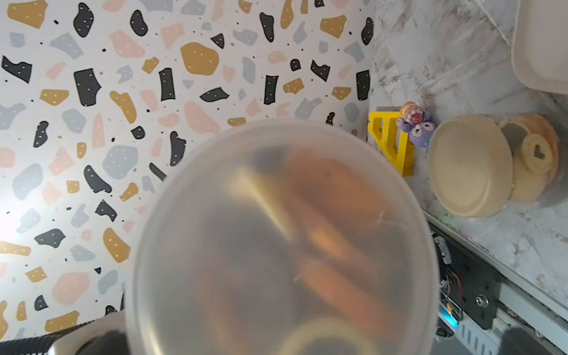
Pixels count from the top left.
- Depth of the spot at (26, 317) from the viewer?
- 72.4 centimeters
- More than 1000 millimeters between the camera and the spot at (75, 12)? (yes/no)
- no
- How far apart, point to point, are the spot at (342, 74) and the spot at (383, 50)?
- 13.1 centimeters
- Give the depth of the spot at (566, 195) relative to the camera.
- 31.4 centimeters
